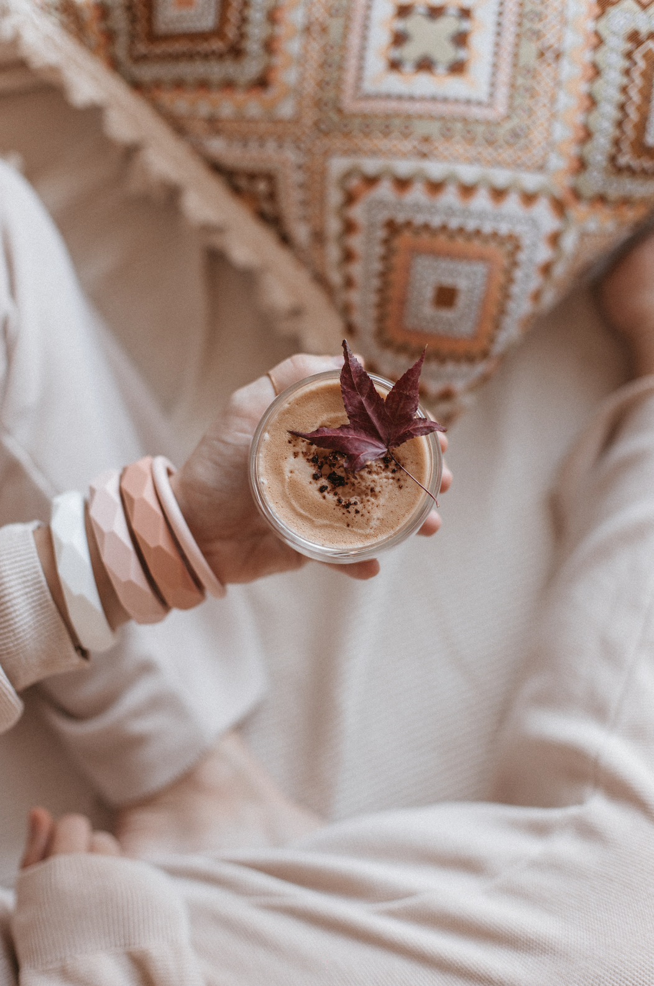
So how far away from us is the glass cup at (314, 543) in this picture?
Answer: about 44 centimetres
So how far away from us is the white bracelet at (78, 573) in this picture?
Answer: about 46 centimetres
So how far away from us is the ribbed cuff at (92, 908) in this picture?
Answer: about 50 centimetres
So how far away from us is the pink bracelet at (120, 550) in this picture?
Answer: about 47 centimetres
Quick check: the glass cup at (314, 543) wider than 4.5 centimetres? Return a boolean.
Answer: true
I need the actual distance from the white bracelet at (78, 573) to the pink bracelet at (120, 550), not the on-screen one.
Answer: about 2 centimetres
